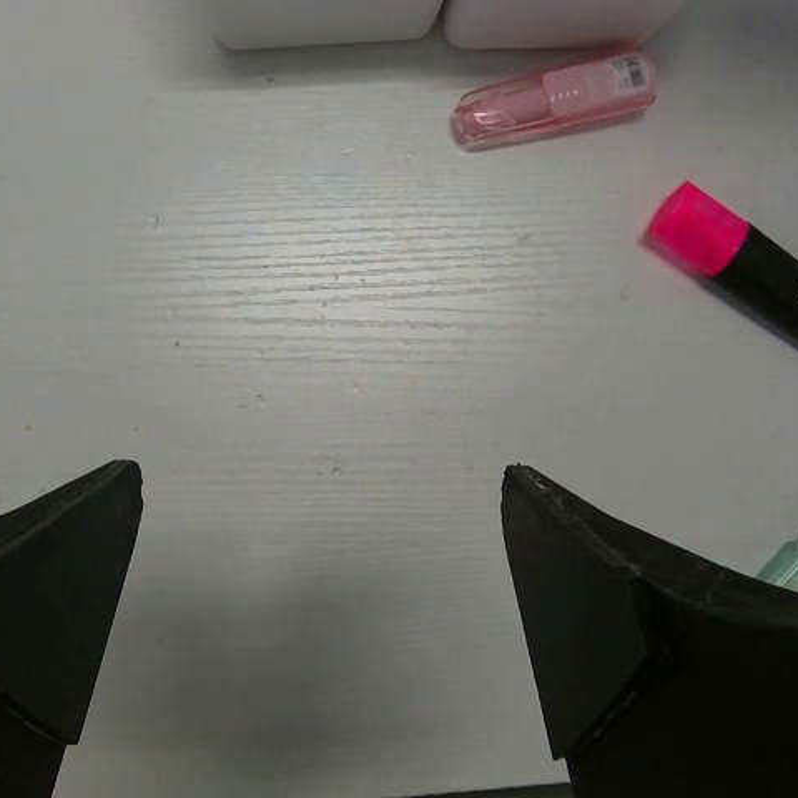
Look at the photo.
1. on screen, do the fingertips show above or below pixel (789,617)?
In the image, the fingertips are above pixel (789,617).
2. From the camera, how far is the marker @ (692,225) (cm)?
The marker @ (692,225) is at a depth of 26.3 cm.
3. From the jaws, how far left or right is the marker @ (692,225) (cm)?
The left/right gap between the gripper fingers and the marker @ (692,225) measures 14.7 cm right.
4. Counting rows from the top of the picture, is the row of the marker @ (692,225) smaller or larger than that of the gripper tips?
The row number is smaller for the marker @ (692,225).
